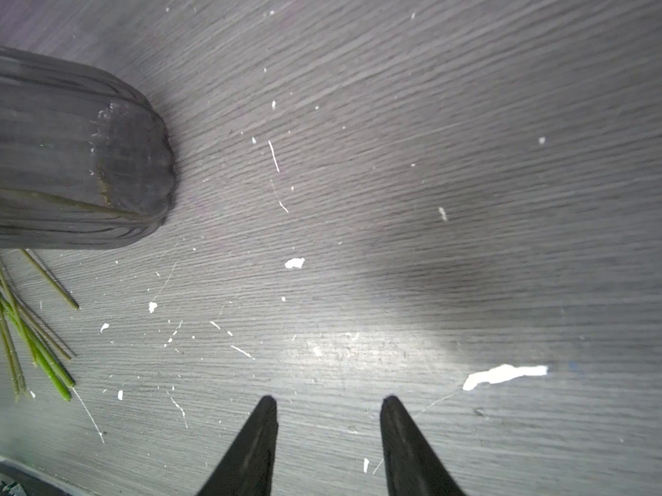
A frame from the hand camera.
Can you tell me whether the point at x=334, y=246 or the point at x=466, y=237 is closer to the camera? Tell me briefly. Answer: It looks like the point at x=466, y=237 is nearer.
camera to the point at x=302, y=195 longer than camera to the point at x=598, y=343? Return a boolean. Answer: true
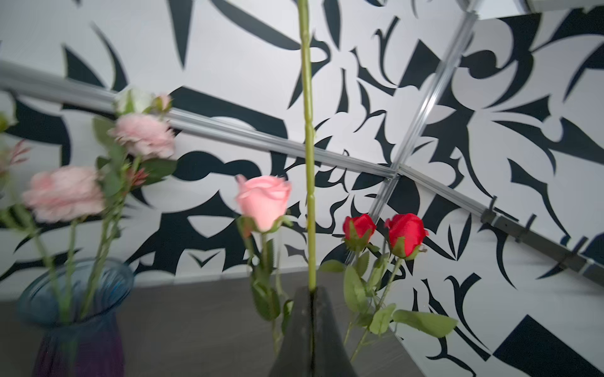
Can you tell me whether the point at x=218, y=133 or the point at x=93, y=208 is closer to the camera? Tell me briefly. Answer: It looks like the point at x=93, y=208 is nearer.
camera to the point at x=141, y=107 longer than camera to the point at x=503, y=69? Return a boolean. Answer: false
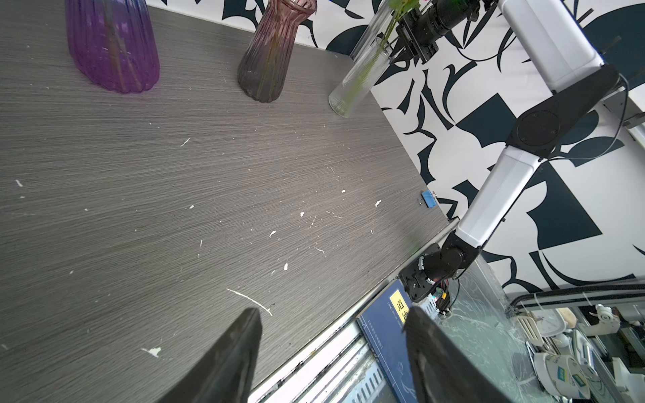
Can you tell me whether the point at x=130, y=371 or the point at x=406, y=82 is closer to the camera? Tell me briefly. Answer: It looks like the point at x=130, y=371 is nearer.
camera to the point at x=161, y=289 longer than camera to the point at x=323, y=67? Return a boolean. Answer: false
